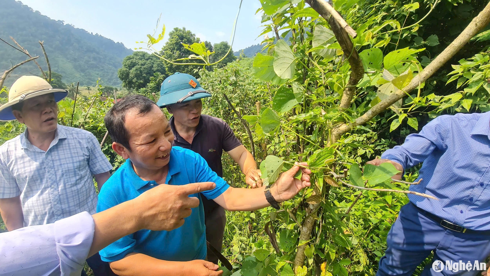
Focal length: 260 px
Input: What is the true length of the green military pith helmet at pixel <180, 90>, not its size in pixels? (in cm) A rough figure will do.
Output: 25 centimeters
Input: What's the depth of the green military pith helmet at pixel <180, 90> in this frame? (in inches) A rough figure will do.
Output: 51 inches
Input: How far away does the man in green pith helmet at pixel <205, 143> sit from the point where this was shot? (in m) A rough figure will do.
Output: 1.33 meters
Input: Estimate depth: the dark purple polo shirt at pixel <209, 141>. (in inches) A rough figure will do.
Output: 53 inches
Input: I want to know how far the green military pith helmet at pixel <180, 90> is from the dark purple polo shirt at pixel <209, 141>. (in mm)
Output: 289 millimeters
